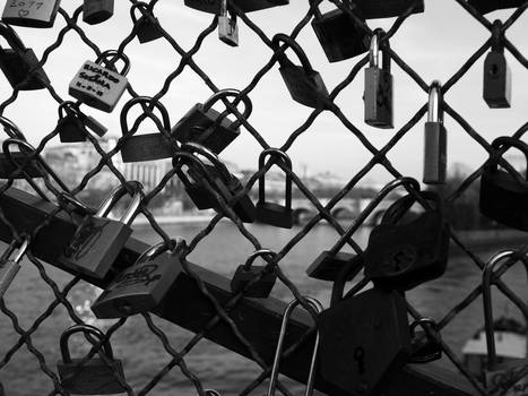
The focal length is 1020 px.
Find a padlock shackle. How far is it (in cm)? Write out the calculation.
Location: (85, 332)
Opposite edges: (59, 342), (109, 341)
Span in pixels = √((109 − 59)² + (342 − 341)²) = 50 px
Physical span ≈ 3.9 cm
Distance = focal length × physical span ÷ span in pixels = 1020 × 3.9 ÷ 50 = 79.6 cm
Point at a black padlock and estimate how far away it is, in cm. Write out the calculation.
Location: (435, 139)
Opposite edges: (434, 183), (435, 80)
Span in pixels = √((435 − 434)² + (183 − 80)²) = 103 px
Physical span ≈ 6.7 cm
Distance = focal length × physical span ÷ span in pixels = 1020 × 6.7 ÷ 103 = 66.3 cm
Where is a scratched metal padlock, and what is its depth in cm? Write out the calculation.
Location: (301, 76)
Opposite edges: (276, 34), (320, 108)
Span in pixels = √((320 − 276)² + (108 − 34)²) = 86 px
Physical span ≈ 6.2 cm
Distance = focal length × physical span ÷ span in pixels = 1020 × 6.2 ÷ 86 = 73.5 cm
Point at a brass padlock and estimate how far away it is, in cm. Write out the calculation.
Location: (101, 82)
Opposite edges: (80, 101), (127, 57)
Span in pixels = √((127 − 80)² + (101 − 57)²) = 64 px
Physical span ≈ 5.0 cm
Distance = focal length × physical span ÷ span in pixels = 1020 × 5.0 ÷ 64 = 79.7 cm
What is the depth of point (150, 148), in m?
0.789
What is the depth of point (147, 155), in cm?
79.0
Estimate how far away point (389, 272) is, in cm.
65.2
